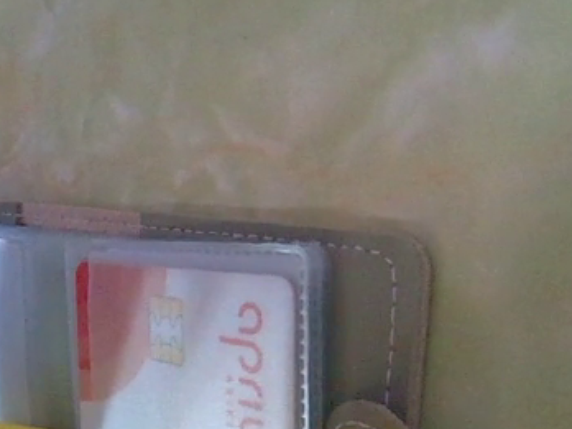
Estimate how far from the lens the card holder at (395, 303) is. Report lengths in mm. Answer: 88
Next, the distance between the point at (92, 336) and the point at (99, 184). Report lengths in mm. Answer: 32
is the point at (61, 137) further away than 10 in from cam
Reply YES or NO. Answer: NO
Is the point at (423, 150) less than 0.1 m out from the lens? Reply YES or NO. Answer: YES
